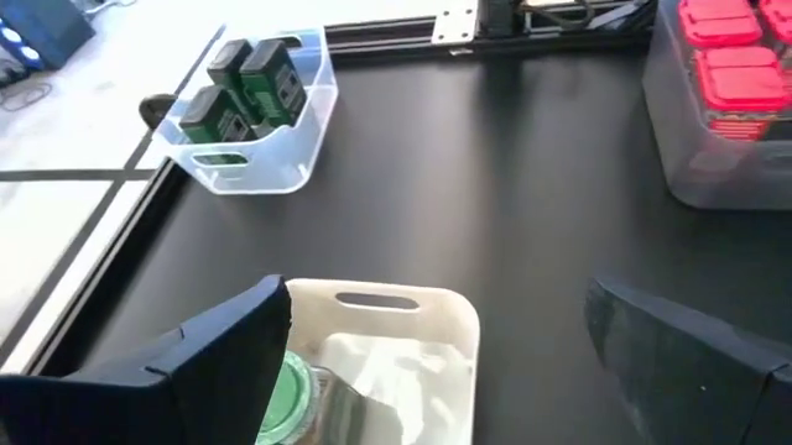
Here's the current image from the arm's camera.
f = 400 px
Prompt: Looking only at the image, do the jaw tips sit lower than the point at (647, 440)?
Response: No.

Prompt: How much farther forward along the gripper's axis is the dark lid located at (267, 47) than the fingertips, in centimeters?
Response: The dark lid located at (267, 47): 38.0 centimeters.

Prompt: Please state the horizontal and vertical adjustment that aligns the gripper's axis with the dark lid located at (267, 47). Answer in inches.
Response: Shift 6.1 inches to the left and 3.6 inches up.

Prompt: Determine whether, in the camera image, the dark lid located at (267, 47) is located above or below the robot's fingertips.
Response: The dark lid located at (267, 47) appears above the robot's fingertips in the camera image.

